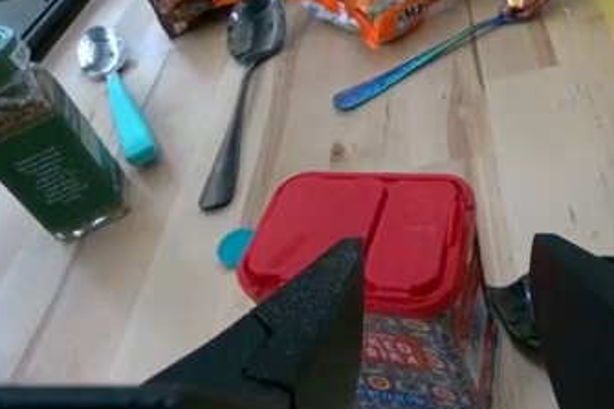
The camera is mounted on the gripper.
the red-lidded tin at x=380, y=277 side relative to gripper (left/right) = left
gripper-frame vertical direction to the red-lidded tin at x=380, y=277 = down
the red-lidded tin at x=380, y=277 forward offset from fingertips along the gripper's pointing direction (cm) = 4
